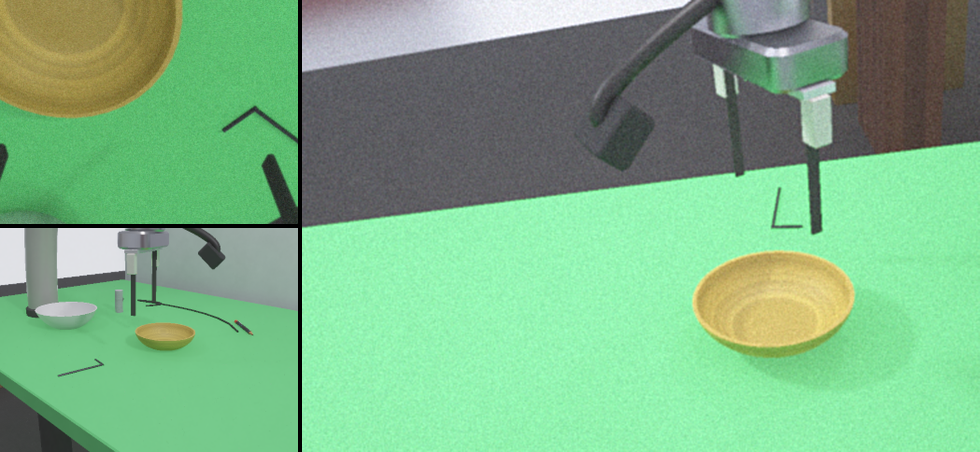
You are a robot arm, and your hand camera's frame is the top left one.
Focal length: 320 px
the hex key near (270, 121) depth (centimetres):
24.3
Euclidean distance the hex key near (270, 121) to the bowl near (55, 12) (centimetres):
16.7
farther one between the bowl near (55, 12) and the point at (294, 76):
point at (294, 76)
additional distance the point at (53, 187) beyond the point at (94, 90) (centimetres):
9.6
the point at (124, 13) distance to camera (centimetres):
17.5
